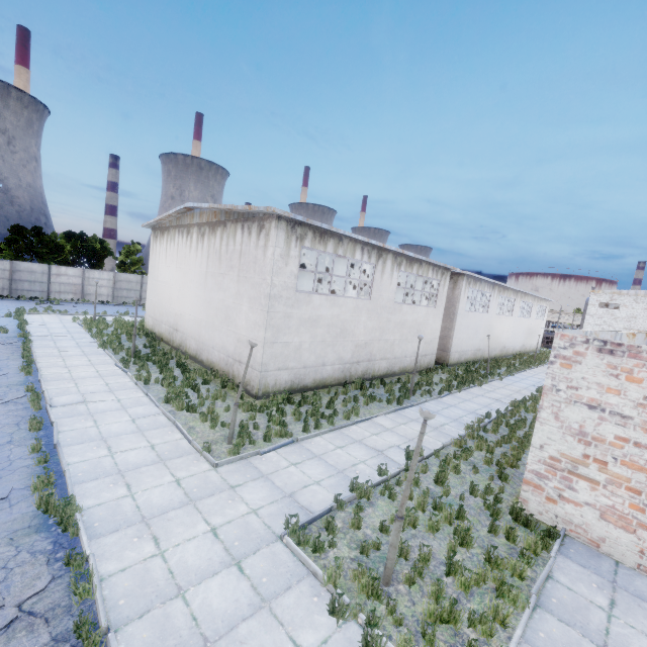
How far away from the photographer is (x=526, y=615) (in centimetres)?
564

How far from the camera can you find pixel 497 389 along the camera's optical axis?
874 inches

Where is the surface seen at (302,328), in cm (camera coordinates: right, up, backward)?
(-98, -22, -1534)

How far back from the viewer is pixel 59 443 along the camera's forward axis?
347 inches

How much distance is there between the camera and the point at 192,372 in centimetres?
1559

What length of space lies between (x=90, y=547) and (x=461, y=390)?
64.0 ft

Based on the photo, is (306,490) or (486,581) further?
(306,490)

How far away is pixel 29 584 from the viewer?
5.12 meters

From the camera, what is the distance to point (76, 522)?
6.38 metres

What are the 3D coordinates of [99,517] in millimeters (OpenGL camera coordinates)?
(-4624, -3997, -6680)

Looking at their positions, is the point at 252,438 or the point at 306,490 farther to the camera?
the point at 252,438

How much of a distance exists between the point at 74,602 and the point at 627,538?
1097 cm

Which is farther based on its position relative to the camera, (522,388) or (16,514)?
(522,388)

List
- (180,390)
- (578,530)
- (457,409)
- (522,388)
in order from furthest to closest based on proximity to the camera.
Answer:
1. (522,388)
2. (457,409)
3. (180,390)
4. (578,530)

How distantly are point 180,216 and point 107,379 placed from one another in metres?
11.4

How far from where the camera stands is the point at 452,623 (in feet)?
17.8

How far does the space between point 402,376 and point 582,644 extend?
16.9 meters

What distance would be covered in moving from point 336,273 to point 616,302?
183ft

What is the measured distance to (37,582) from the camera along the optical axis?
5.14m

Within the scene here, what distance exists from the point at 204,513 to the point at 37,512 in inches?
128

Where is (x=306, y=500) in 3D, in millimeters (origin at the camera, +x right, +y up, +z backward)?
(-412, -4387, -8000)

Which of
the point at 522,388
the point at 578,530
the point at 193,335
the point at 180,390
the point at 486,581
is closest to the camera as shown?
the point at 486,581

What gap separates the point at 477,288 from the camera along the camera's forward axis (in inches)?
1147
